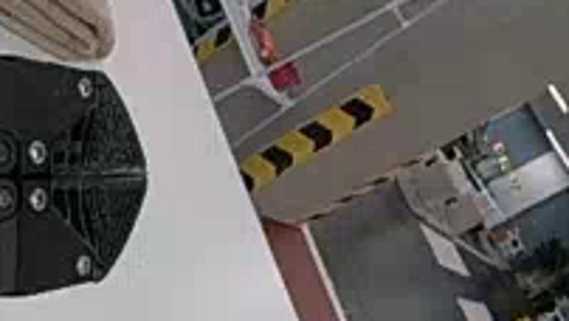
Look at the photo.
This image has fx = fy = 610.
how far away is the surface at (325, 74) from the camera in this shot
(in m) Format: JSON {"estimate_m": 2.46}
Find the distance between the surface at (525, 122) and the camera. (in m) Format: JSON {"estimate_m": 12.80}
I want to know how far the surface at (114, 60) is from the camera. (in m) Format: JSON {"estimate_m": 0.56}
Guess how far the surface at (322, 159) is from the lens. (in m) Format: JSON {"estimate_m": 2.64}
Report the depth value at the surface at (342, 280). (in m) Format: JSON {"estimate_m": 3.56}
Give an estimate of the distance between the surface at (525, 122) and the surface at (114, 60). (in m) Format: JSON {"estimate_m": 13.39}
